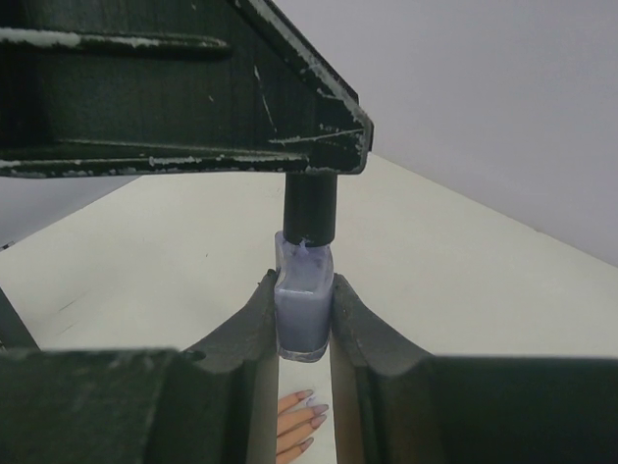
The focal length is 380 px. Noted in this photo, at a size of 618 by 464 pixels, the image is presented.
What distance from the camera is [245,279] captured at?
625mm

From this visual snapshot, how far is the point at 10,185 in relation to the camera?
2.327 ft

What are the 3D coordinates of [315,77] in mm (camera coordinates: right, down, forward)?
(1, -32, 80)

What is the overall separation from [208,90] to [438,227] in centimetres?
66.9

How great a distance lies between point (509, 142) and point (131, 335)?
0.670 metres

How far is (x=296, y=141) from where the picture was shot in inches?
3.41

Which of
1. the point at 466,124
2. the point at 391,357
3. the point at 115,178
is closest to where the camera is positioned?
the point at 391,357

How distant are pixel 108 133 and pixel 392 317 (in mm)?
535

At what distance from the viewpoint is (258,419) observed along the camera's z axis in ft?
0.258

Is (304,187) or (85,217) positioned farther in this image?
(85,217)

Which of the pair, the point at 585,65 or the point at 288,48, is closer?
the point at 288,48

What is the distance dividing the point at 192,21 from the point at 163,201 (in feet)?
2.444

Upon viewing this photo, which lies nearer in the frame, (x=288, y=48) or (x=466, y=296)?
(x=288, y=48)

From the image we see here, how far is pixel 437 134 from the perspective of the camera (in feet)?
2.376

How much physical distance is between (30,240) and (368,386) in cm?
83.1

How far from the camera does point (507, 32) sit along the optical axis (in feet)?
1.814

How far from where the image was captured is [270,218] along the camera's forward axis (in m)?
0.726

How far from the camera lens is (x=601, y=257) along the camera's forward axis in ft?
2.054

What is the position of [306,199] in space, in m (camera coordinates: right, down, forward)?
(-0.001, -0.009, 0.110)

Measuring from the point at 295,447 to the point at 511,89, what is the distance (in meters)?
0.593

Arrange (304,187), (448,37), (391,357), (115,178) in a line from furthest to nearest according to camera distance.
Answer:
(115,178), (448,37), (304,187), (391,357)

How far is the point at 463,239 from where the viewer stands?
67.3 cm

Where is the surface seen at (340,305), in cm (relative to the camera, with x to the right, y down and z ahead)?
(0.9, 2.1, 11.0)
